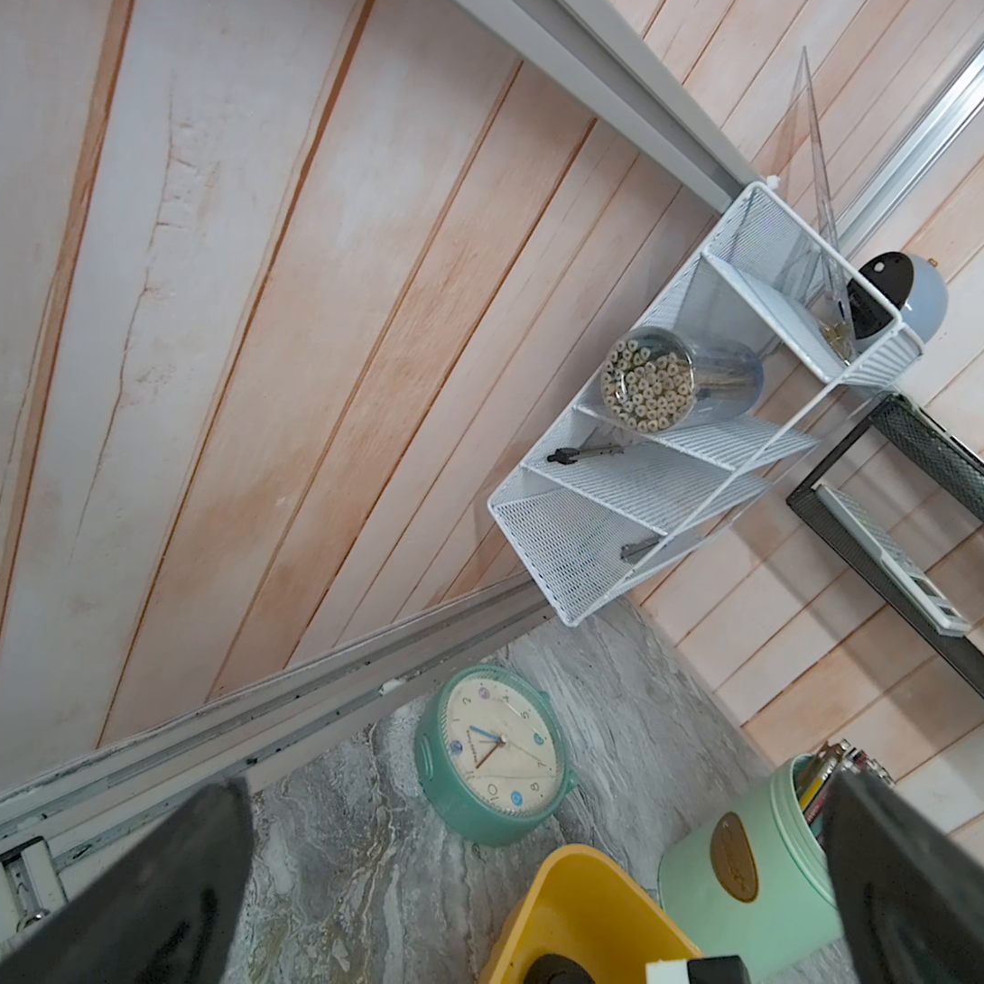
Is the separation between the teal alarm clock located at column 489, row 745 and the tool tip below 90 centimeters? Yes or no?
yes
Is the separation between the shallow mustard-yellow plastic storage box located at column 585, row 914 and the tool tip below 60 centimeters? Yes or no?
yes
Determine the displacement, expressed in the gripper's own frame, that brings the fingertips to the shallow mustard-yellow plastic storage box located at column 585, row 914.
right 3.4 centimeters / down 37.3 centimeters / forward 18.1 centimeters
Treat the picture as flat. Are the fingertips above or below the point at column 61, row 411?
below
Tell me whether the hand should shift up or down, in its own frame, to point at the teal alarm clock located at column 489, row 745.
down
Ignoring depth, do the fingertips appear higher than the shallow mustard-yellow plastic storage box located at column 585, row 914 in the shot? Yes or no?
yes
